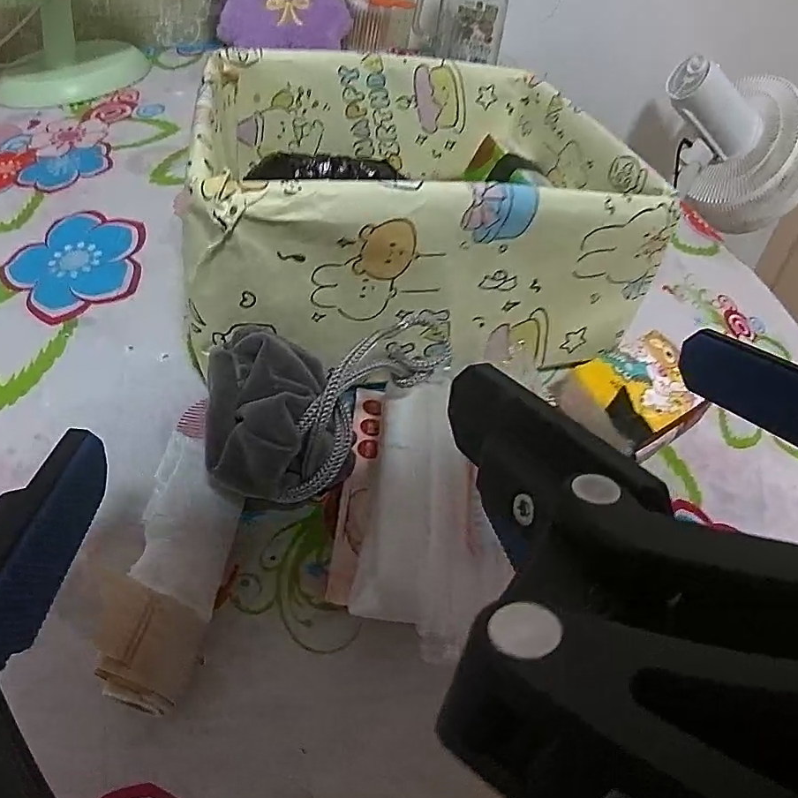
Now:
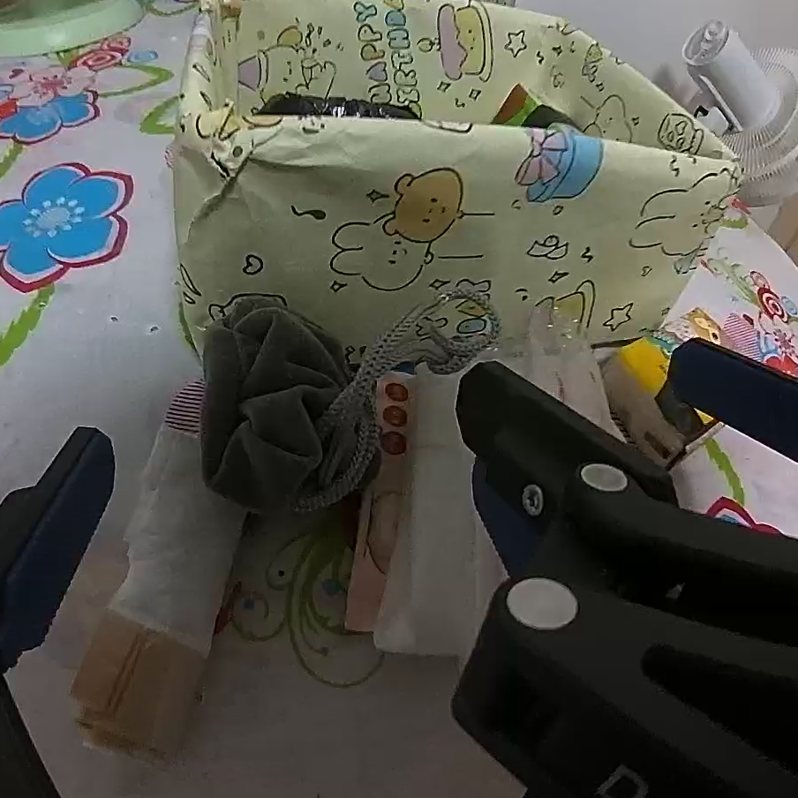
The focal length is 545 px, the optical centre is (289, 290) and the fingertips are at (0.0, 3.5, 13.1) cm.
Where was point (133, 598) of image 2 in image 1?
[148, 568]
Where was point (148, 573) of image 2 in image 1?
[161, 549]
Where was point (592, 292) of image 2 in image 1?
[545, 319]
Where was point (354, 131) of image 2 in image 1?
[325, 191]
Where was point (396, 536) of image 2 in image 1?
[368, 522]
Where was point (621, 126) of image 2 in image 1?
[578, 169]
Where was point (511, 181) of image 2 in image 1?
[458, 227]
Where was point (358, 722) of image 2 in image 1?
[337, 684]
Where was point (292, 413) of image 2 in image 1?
[278, 414]
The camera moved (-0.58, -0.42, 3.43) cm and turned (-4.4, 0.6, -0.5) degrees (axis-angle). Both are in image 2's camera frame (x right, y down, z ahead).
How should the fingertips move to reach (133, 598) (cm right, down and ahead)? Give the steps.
Same point in image 1: (148, 568)
Lens distortion: too large to triangulate
Depth by eye: about 11.6 cm
Right of the camera: about -3.9 cm
Down from the camera: about 7.7 cm
From the fingertips = (right, down, depth) - fingertips = (-3.9, 7.7, 11.6) - (0.0, 3.5, 13.1) = (-3.9, 4.2, -1.5) cm
Would closing now pinch that exact spot? no
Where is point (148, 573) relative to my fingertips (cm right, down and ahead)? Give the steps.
Same point in image 1: (161, 549)
Lens distortion: large, but it mostly cancels out here
With the camera's turn undone = (161, 549) rotated by (4.4, -0.6, 0.5) degrees = (157, 499)
Disparity in y = 499 - 573 = -74 px
Pixels from centre = 499 - 290 = 209 px
Depth = (focal length * move down - pixels from centre * move ahead) / disparity = (545 * (-0.42) - 209 * 3.43) / (-74) = (-228.9 - 716.87) / (-74) = -945.77 / (-74) = 12.8 cm
Right of the camera: about -3.8 cm
Down from the camera: about 7.6 cm
From the fingertips = (right, down, depth) - fingertips = (-3.8, 7.6, 12.8) - (0.0, 3.5, 13.1) = (-3.8, 4.1, -0.3) cm
Would closing now pinch that exact spot? no
